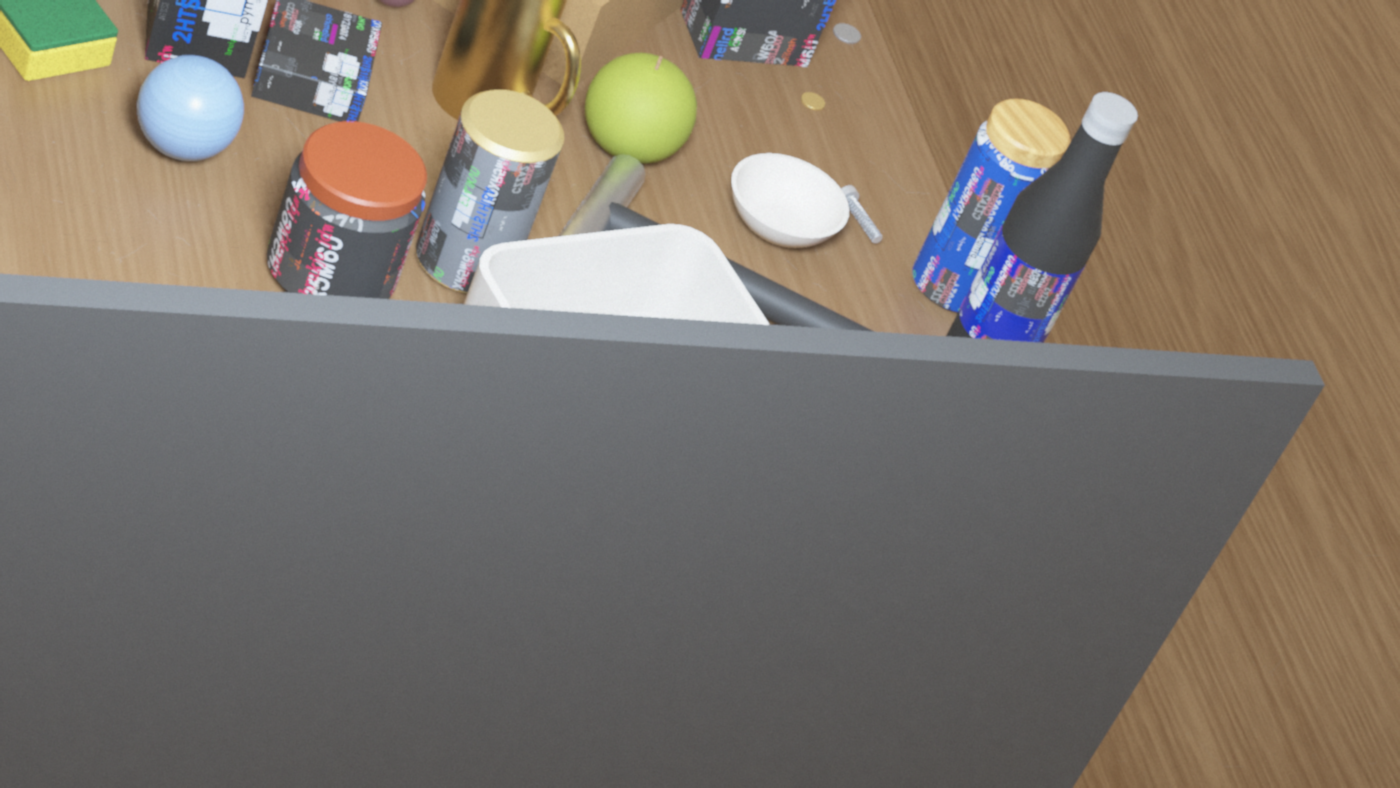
1. What's the depth of the coin at (847, 33) in this frame?
[A] 4.69 m
[B] 2.36 m
[B]
2. What's the camera's distance to the bottle at (1047, 235)?
[A] 2.02 m
[B] 0.98 m
[C] 0.48 m
[A]
3. Looking at this photo, what's the depth of the mug at (503, 51)?
[A] 4.27 m
[B] 2.10 m
[B]
4. Distance of pixel (142, 262) from the lens?
[A] 1.12 m
[B] 1.95 m
[B]
5. What's the range from the camera to the bowl at (788, 200)?
[A] 4.08 m
[B] 1.17 m
[C] 2.19 m
[D] 7.63 m
[C]
6. How far does pixel (1073, 117) lie from the point of view of this shot?
[A] 4.03 m
[B] 7.62 m
[A]
7. Hey, which is nearer the camera, pixel (150, 43) or pixel (1352, 253)?
[A] pixel (1352, 253)
[B] pixel (150, 43)
[B]
8. Report the depth value at pixel (1277, 169).
[A] 34.64 m
[B] 17.00 m
[C] 4.10 m
[D] 8.35 m
[C]
